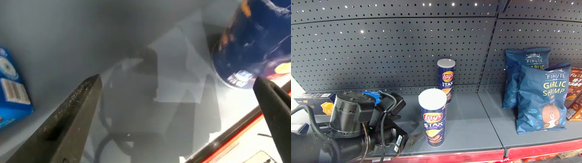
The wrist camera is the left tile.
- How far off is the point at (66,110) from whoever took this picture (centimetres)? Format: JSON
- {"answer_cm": 9.6}
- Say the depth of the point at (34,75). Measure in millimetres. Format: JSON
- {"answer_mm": 221}
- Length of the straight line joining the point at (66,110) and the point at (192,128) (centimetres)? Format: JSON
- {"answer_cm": 12.9}
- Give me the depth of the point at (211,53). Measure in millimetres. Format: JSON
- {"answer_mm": 202}
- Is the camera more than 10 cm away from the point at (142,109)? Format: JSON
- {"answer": true}
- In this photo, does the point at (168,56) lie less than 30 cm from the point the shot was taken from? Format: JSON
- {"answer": true}
